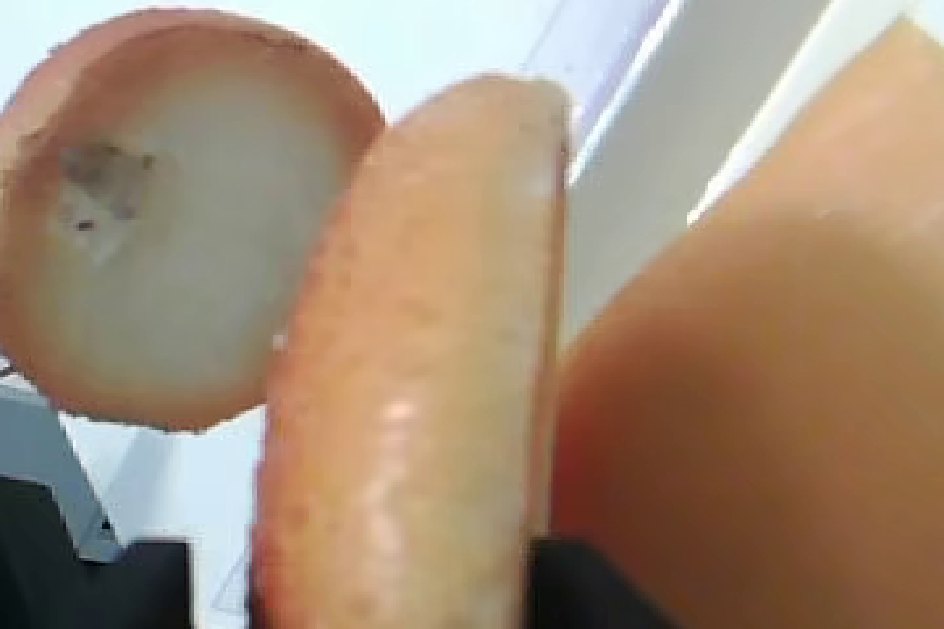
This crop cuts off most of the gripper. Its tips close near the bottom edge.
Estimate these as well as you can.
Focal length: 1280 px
1. Estimate the sideways and vertical offset of the cheese seen at [877, 480] from the gripper's line of sight. Roughly is fine. Answer in a sentence.
You'd go 6 cm right and 0 cm up.
2. Work out how far the cheese seen at [877, 480] is from the camera's viewpoint. Roughly is fine. Answer in a sentence.
The cheese seen at [877, 480] sits about 14 cm away.
